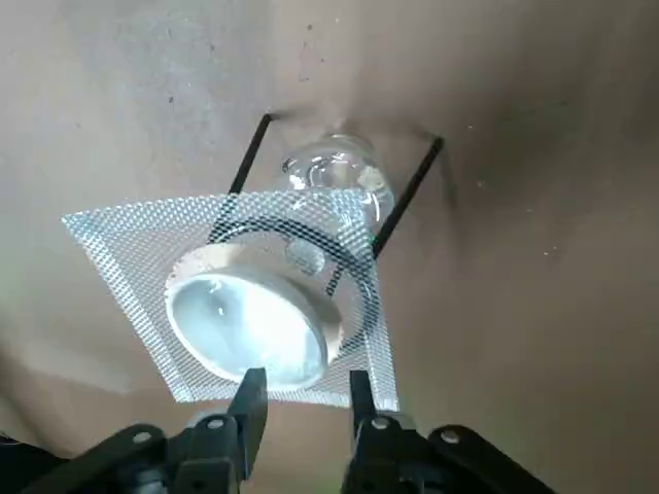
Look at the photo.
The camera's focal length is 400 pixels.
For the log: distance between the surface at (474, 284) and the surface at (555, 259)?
Roughly 0.057 m.
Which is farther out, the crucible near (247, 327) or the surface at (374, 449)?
The crucible near (247, 327).
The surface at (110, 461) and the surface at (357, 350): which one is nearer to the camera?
The surface at (110, 461).
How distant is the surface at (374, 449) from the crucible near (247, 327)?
Roughly 0.080 m.
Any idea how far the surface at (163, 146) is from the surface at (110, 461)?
Roughly 0.245 m.
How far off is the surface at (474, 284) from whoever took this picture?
Roughly 0.296 m.
